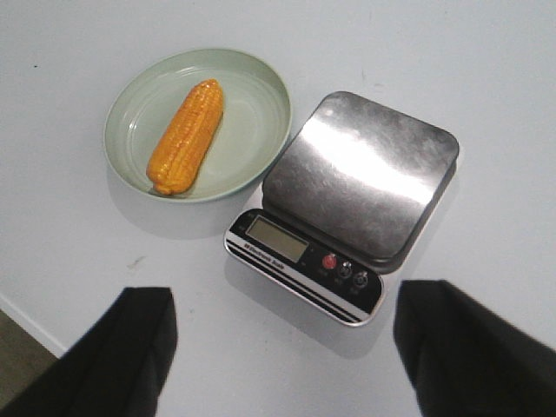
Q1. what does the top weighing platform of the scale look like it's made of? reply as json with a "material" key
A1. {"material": "metal"}

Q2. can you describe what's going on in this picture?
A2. a corn cob sits on a pale green plate next to a digital kitchen scale with nothing on it. both are on a white table seen from above, and two dark gripper fingers poke in from the bottom edge.

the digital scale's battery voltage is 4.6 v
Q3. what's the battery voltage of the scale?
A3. 4.6 v

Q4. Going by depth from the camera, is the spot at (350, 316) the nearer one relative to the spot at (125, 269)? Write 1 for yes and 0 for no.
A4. 1

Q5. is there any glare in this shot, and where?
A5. yes, on the shiny metal plate

